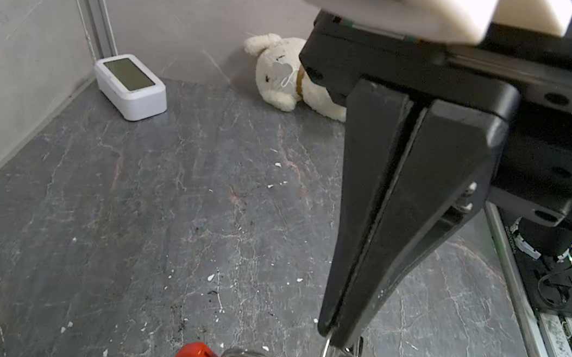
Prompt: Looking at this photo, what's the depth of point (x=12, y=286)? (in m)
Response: 0.412 metres, roughly.

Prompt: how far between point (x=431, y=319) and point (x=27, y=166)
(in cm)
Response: The distance is about 57.5 centimetres.

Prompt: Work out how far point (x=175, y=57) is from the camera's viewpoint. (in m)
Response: 0.757 metres from the camera.

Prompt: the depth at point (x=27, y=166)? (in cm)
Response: Around 53.8 centimetres.

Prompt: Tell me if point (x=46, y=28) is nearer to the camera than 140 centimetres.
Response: yes

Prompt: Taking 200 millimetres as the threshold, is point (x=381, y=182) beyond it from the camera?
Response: no

